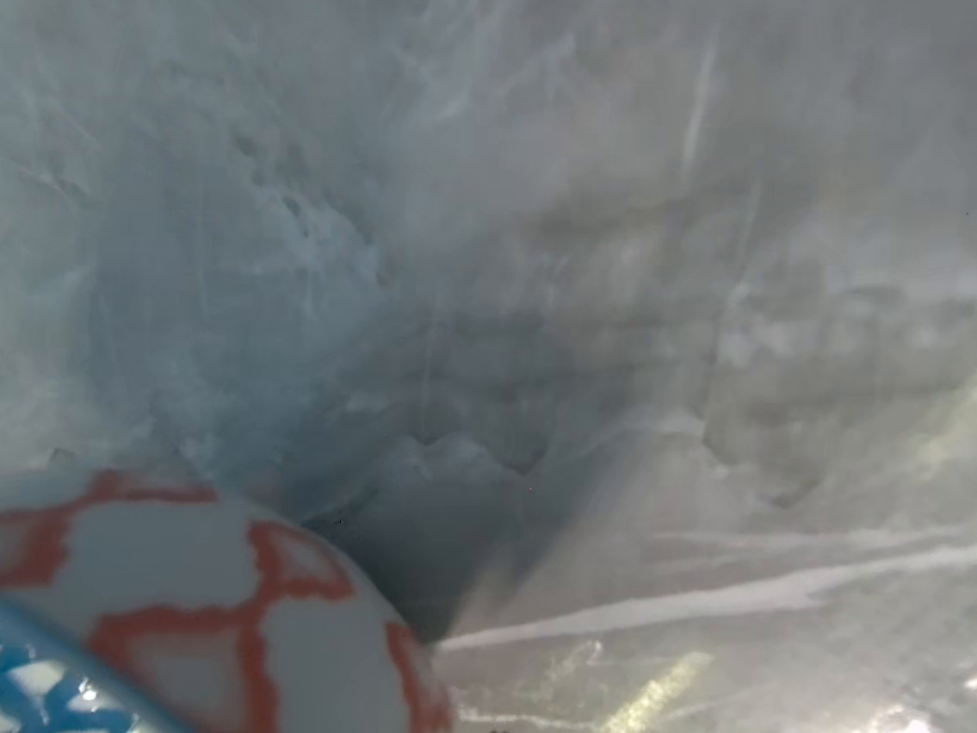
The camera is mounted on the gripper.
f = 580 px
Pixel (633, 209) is 0 cm above the tabletop.
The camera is 9 cm above the tabletop.
